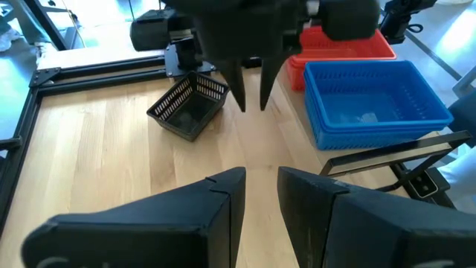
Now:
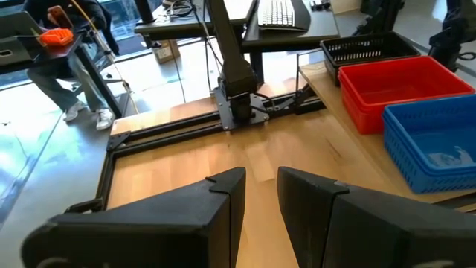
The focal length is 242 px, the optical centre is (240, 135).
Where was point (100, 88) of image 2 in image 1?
[37, 16]
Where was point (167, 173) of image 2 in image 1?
[101, 117]
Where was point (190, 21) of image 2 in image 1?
out of view
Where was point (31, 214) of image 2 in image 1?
out of view
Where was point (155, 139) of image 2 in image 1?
[90, 79]
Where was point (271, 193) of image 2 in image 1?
[206, 143]
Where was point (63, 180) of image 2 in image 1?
out of view
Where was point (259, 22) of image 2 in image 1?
out of view
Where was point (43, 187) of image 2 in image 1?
out of view
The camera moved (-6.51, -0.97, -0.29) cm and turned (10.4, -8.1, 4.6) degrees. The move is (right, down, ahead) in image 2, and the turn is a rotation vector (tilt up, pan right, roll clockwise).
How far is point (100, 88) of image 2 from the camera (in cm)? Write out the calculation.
Same point in image 1: (37, 16)
Lens distortion: small
Without the rotation = (37, 16) rotated by (-10.4, 8.1, -4.6) degrees = (93, 88)
Disparity in x = 93 - 100 = -7 px, too small to triangulate
Depth by eye ≈ 235.0 cm
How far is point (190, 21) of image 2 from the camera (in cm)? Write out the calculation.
Same point in image 1: out of view, so can't triangulate
Depth by eye ≈ 89.5 cm
